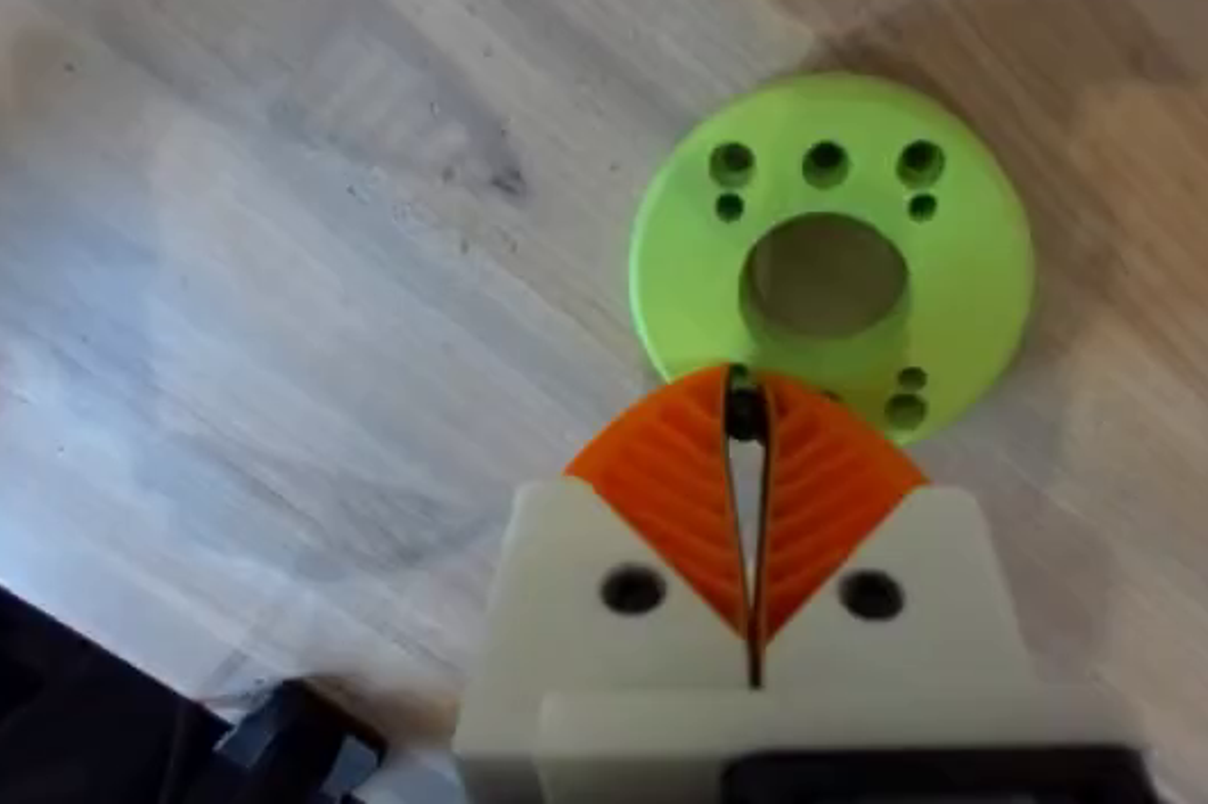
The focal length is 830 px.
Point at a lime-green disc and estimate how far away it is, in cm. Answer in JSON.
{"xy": [949, 235], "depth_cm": 19.1}
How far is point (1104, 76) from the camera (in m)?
0.178
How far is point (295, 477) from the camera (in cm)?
25.2
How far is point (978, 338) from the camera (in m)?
0.199
